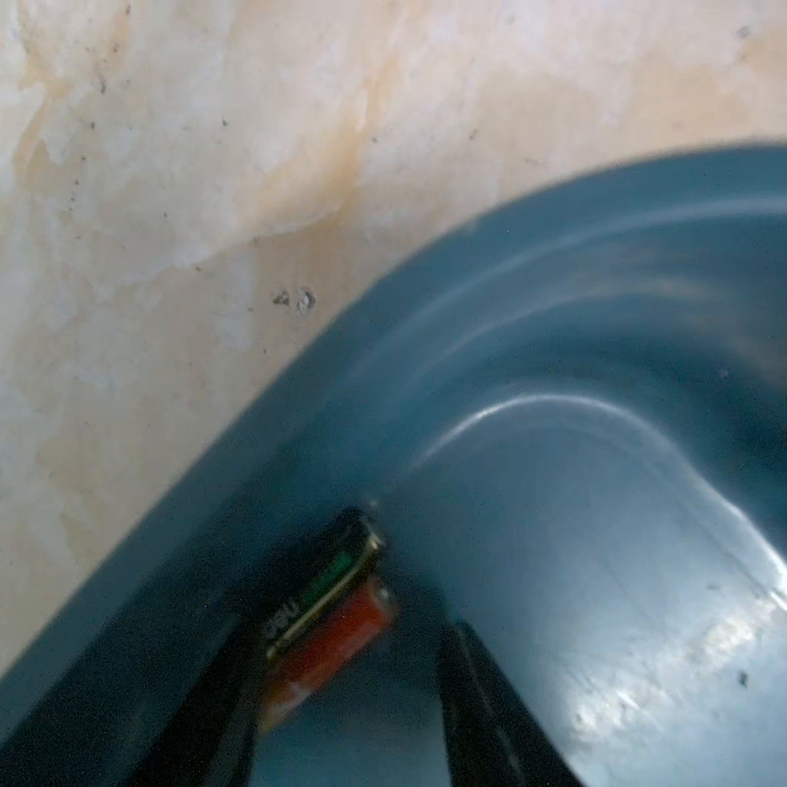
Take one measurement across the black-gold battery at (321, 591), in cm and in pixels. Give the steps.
Physical size ≈ 3.9 cm
Edge pixels: (271, 663), (371, 520)
Apparent size = √((371 - 271)² + (663 - 520)²) = 174 px
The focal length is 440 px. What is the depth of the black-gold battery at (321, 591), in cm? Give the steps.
Depth = focal length × physical size / apparent size = 440 × 3.9 / 174 = 9.9 cm
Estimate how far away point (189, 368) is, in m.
0.119
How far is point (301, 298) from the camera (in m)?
0.113
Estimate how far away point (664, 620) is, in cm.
9.2
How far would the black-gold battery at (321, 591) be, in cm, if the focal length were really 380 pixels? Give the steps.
Depth = focal length × physical size / apparent size = 380 × 3.9 / 174 = 8.5 cm
